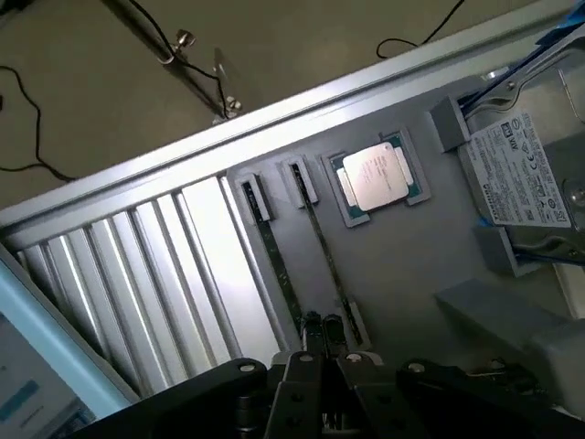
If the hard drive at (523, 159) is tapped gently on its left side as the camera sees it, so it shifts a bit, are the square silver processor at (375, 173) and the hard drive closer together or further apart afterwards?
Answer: Further apart
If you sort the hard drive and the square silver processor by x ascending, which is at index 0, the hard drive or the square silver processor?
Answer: The square silver processor
